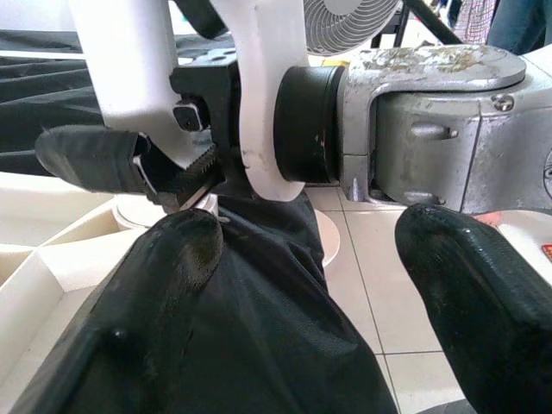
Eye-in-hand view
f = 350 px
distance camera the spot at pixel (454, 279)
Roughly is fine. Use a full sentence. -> From where the picture was taken, the spot at pixel (454, 279) is about 7 cm away.
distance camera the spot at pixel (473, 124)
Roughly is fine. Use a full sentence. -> From where the picture was taken, the spot at pixel (473, 124) is about 9 cm away.
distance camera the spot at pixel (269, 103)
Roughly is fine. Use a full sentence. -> From where the picture was taken, the spot at pixel (269, 103) is about 11 cm away.
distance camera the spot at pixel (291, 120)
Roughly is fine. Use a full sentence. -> From where the picture was taken, the spot at pixel (291, 120) is about 11 cm away.
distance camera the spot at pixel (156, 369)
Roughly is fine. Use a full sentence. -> From where the picture was taken, the spot at pixel (156, 369) is about 6 cm away.
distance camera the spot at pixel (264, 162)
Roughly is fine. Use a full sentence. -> From where the picture was taken, the spot at pixel (264, 162) is about 12 cm away.
